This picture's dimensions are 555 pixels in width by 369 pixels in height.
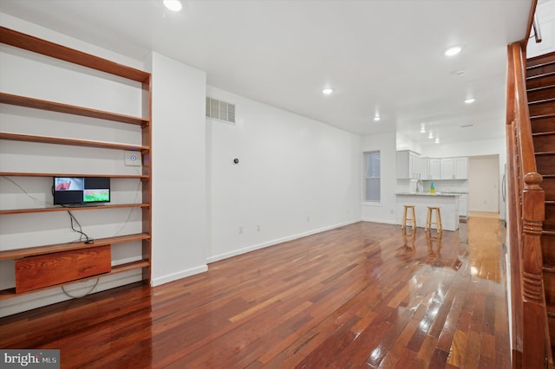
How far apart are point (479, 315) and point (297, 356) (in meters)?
1.87

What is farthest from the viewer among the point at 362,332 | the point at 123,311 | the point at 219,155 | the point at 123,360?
the point at 219,155

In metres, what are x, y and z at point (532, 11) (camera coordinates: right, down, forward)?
(2.46, -1.67, 2.32)

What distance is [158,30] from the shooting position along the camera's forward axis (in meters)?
2.61

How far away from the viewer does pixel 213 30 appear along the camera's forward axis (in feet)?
8.60

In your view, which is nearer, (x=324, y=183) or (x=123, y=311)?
(x=123, y=311)

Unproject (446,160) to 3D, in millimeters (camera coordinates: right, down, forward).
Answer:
(6634, -938, 9445)

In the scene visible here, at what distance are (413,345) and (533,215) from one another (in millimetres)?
1301

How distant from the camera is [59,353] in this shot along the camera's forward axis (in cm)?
181

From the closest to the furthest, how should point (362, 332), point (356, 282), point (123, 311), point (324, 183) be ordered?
point (362, 332), point (123, 311), point (356, 282), point (324, 183)

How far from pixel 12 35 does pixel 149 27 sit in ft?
3.87

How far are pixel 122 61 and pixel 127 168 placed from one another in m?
1.37

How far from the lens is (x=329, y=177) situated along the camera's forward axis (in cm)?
675

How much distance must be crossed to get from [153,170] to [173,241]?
3.16 feet

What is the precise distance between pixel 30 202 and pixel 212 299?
213cm

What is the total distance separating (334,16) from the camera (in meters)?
2.40

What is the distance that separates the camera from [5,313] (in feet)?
7.64

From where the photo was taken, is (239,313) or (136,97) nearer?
(239,313)

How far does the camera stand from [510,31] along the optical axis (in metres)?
2.64

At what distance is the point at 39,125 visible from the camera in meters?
2.55

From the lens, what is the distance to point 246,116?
4.58 metres

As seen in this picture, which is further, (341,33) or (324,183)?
(324,183)

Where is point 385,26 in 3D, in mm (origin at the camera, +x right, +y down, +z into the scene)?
(1144, -1677, 2545)
